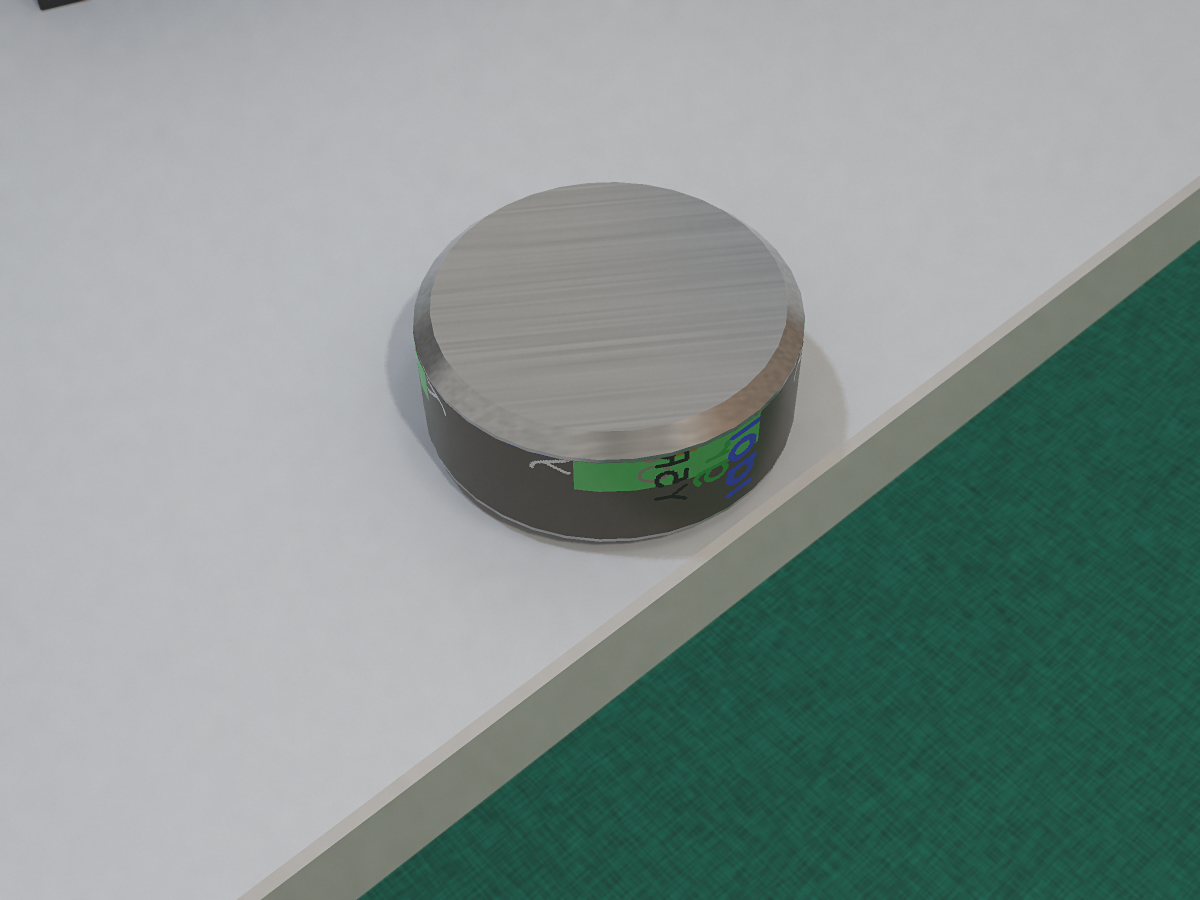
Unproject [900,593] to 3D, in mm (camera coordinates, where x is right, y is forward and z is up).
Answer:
(233, 1186, -111)

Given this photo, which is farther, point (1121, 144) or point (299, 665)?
point (1121, 144)

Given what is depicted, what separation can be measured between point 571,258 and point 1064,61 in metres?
0.188

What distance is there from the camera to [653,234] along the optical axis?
34.2 cm

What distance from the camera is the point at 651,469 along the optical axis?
1.011 feet

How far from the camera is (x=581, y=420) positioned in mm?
306

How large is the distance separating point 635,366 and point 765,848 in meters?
0.796

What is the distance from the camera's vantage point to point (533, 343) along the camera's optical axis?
32.0 cm

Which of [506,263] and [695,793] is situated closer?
[506,263]

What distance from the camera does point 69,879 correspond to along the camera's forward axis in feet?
0.922

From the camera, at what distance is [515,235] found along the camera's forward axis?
1.123 ft

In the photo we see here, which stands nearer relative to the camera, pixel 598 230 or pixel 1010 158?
pixel 598 230

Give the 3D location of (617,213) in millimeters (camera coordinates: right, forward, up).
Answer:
(4, 347, 54)

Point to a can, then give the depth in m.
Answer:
(609,360), 0.317 m

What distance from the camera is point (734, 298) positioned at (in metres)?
0.328

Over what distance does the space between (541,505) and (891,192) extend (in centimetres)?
14.7

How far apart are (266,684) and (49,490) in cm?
7.5

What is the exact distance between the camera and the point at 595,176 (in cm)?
41.0
